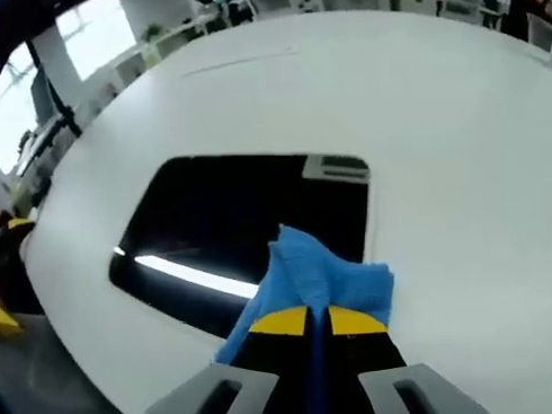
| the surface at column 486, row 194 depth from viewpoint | 0.14m |
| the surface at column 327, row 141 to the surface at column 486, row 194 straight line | 0.16m |
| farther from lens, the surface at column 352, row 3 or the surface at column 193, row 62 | the surface at column 352, row 3 |
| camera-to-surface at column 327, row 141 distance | 0.22m |
